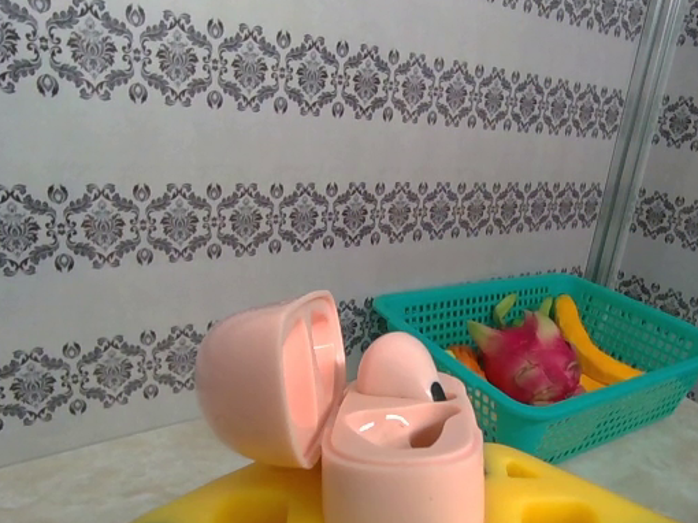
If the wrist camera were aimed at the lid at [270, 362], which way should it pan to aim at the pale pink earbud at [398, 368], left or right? right
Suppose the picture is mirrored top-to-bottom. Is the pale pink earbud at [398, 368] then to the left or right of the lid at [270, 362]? right
